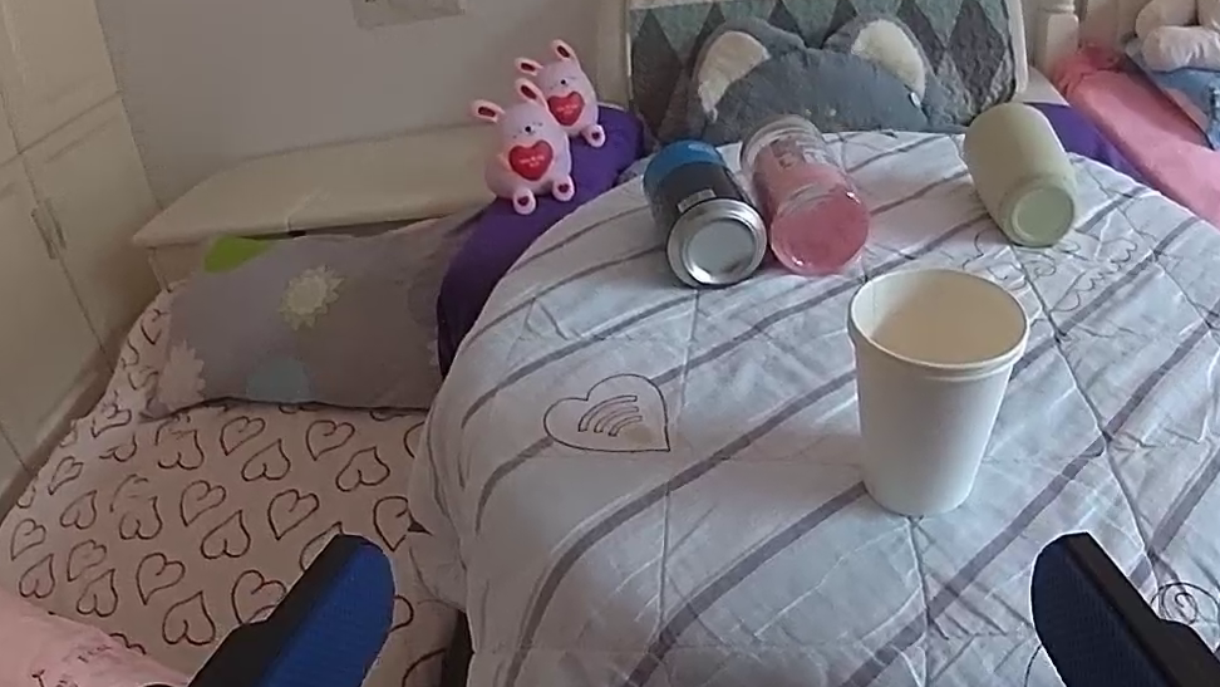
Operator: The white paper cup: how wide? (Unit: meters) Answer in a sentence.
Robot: My estimate is 0.059 m.
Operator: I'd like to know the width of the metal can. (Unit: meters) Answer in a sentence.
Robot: It's about 0.059 m across.
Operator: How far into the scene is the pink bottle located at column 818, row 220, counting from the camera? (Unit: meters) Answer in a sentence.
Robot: The depth is 0.495 m.
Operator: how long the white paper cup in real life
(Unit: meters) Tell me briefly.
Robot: Approximately 0.107 m.
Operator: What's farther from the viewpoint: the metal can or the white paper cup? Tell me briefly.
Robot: The metal can.
